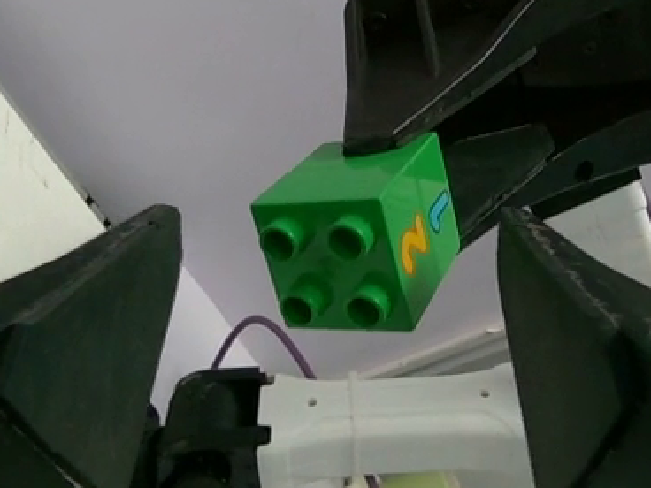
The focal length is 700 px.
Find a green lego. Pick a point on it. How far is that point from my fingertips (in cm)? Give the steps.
Where the fingertips would meet: pixel (335, 221), depth ≈ 14.9 cm
Green lego: pixel (359, 234), depth ≈ 13.3 cm
Forward = object depth − fingertip depth = 13.3 − 14.9 = -1.6 cm
Right of the fingertips ≈ 0.5 cm
Down from the fingertips ≈ 0.1 cm
Straight-line distance = √(forward² + right² + down²) = √((-1.6)² + 0.5² + 0.1²) = 1.7 cm
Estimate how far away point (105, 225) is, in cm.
70.2
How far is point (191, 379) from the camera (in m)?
0.496
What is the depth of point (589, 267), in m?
0.106
